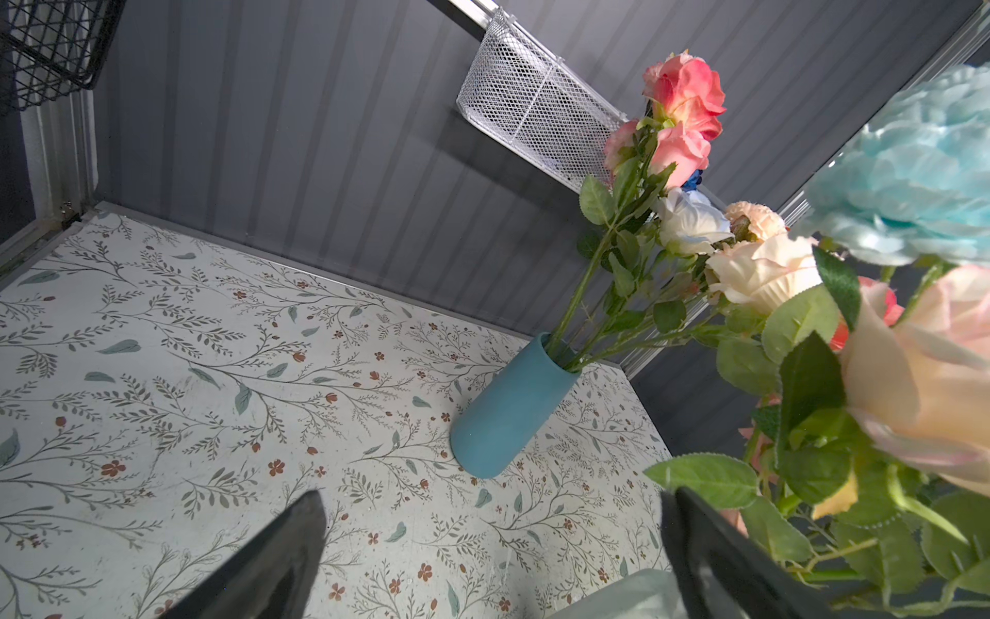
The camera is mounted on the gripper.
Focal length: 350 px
To place a cup beside the teal vase on the side away from the pink bloom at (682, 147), should it go left or right of the teal vase in the image?
Answer:
left
To move the pink bloom closer to the middle of the picture, which way would it have to go, left or right?
Answer:
left
